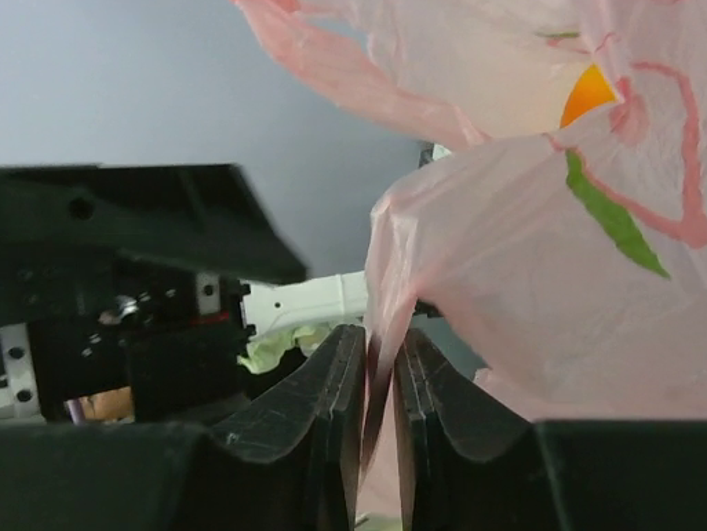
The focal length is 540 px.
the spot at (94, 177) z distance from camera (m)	0.202
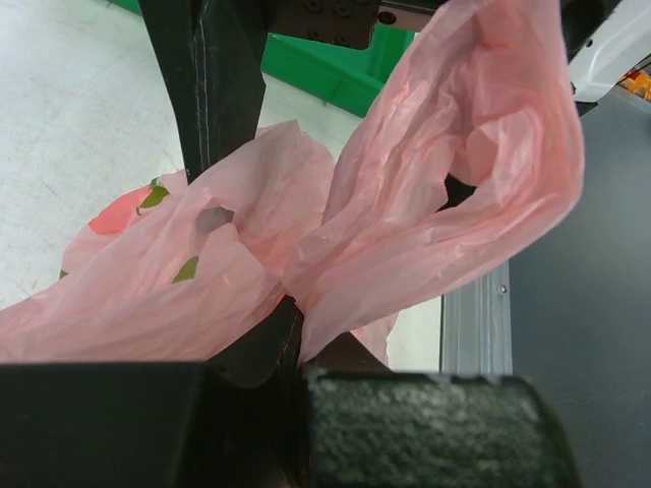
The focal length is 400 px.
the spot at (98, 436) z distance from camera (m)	0.030
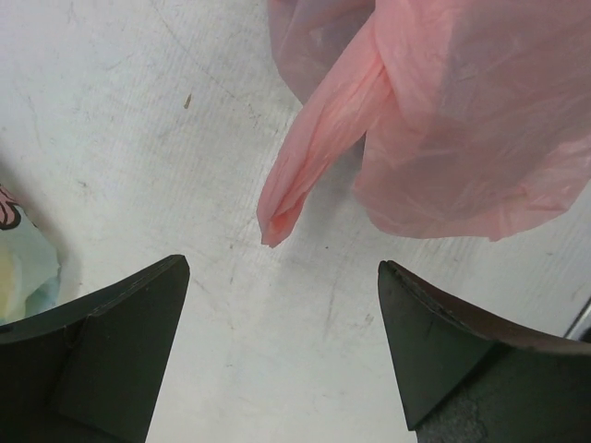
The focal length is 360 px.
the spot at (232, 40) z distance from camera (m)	0.278
